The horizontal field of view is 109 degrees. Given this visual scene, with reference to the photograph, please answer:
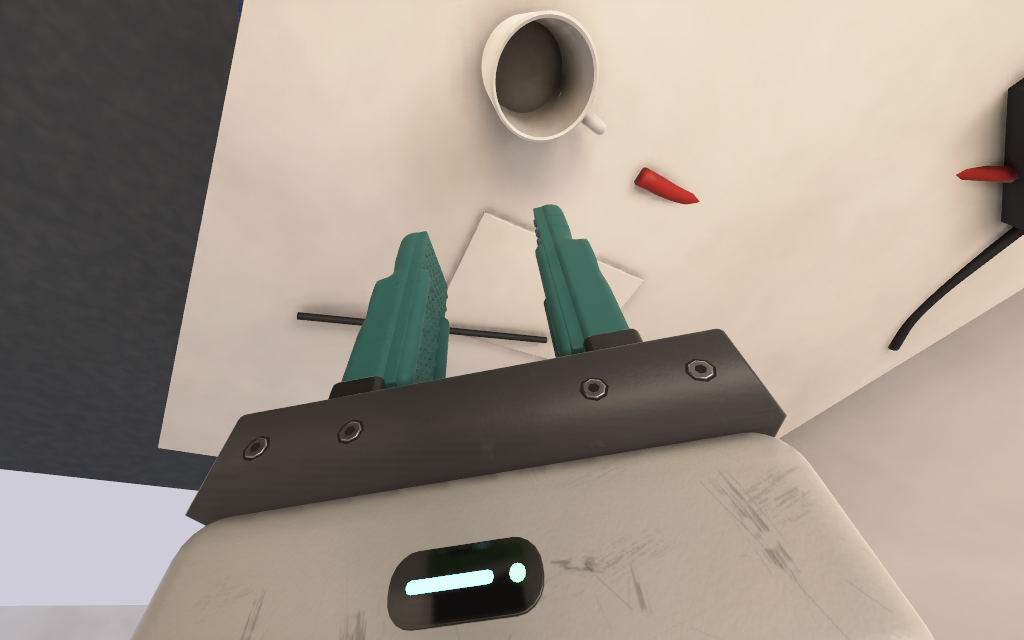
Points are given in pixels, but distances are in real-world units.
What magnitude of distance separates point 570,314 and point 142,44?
1.296 m

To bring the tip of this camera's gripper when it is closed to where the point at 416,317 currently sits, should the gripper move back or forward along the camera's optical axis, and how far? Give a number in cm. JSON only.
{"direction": "back", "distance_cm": 4.6}

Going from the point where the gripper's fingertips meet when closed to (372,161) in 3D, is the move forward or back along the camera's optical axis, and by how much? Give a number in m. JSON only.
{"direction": "forward", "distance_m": 0.239}

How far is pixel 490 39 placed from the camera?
1.049 ft

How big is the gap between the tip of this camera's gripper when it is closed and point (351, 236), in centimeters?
34.6

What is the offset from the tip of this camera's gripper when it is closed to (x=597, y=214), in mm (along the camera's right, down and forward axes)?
(119, -106, 319)

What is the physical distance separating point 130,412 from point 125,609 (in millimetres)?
2397

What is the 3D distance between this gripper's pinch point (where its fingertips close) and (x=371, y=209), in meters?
0.324

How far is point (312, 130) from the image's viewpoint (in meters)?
0.363

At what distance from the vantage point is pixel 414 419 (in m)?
0.064

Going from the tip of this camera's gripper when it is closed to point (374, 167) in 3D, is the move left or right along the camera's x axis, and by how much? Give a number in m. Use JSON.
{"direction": "left", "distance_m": 0.137}

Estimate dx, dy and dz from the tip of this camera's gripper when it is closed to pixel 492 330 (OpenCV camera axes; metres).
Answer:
(-0.019, 0.044, 0.405)

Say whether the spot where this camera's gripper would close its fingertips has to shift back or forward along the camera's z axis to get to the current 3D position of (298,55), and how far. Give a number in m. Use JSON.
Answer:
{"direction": "forward", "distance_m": 0.175}

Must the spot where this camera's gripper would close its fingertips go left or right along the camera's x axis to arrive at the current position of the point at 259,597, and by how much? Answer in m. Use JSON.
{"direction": "left", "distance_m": 0.022}

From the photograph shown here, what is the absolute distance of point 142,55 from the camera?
85.0 centimetres

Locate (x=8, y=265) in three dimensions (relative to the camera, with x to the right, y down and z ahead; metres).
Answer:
(-1.492, -0.162, 1.092)

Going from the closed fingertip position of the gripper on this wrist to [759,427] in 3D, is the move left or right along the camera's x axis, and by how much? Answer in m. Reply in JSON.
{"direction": "right", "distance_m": 0.046}

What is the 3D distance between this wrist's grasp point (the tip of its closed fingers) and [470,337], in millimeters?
415

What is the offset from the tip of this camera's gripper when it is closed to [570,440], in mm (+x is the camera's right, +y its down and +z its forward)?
(19, 47, -94)

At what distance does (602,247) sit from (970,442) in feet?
3.080
